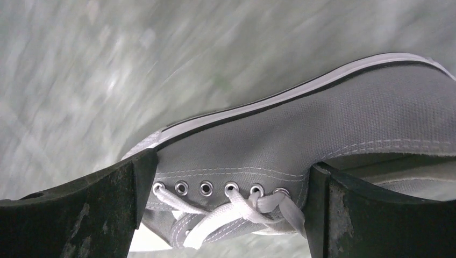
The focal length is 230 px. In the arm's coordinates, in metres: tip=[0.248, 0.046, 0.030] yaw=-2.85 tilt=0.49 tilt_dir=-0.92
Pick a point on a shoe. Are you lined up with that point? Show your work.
Shoe: pixel (240, 153)
Where the gripper would land: (223, 157)
Gap right in the image: about 0.012 m
Gap up in the image: about 0.012 m
Image right, in the arm's axes = (cos(yaw), sin(yaw)) = (cos(-2.85), sin(-2.85)) = (-0.958, -0.287)
Image up, in the arm's axes = (-sin(yaw), cos(yaw)) = (0.287, -0.958)
Move = gap right * image right + gap up * image up = 0.012 * (-0.958, -0.287) + 0.012 * (0.287, -0.958) = (-0.008, -0.015) m
Goal = tip + move = (0.248, 0.046) + (-0.008, -0.015) = (0.240, 0.031) m
Distance to move = sqrt((-0.008)^2 + (-0.015)^2) = 0.017 m
Lined up (within 0.02 m)? 0.017 < 0.02, so yes
